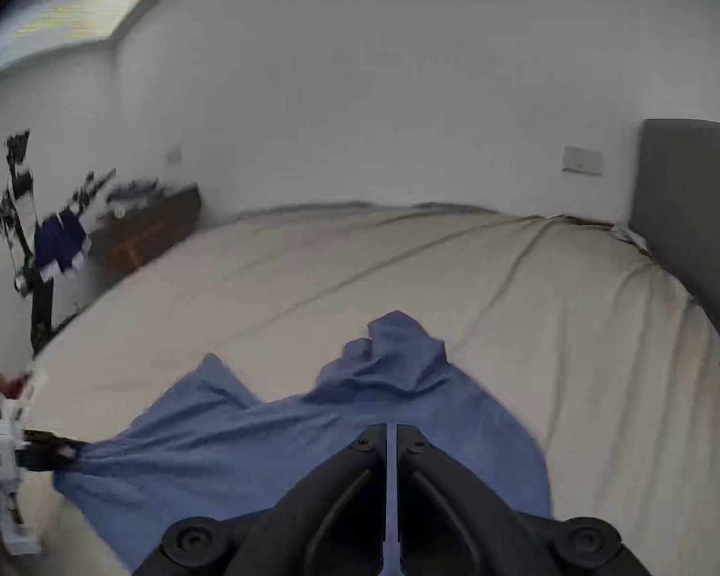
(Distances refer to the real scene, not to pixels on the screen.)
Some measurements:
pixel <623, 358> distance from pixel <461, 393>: 0.28 meters.
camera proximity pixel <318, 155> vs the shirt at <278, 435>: The shirt at <278, 435>.
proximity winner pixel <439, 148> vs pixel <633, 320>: Pixel <633, 320>.
